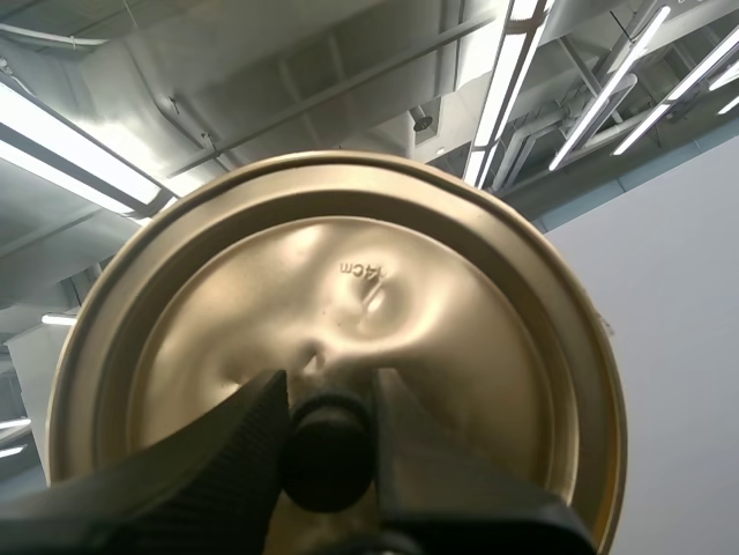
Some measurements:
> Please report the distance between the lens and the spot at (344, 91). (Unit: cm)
168.5
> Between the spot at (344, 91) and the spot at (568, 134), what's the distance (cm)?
220.2
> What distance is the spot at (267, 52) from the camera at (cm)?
140.5
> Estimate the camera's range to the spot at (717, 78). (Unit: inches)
122.0
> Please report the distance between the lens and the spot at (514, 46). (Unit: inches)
64.3
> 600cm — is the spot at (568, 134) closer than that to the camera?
Yes
